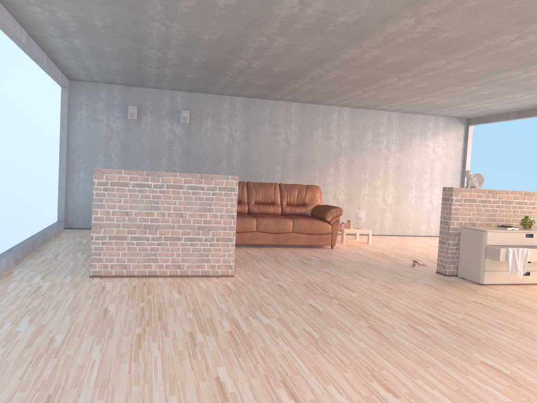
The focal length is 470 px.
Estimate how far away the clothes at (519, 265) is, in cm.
496.5
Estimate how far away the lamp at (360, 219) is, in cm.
820.5
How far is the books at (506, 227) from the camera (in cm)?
535.3
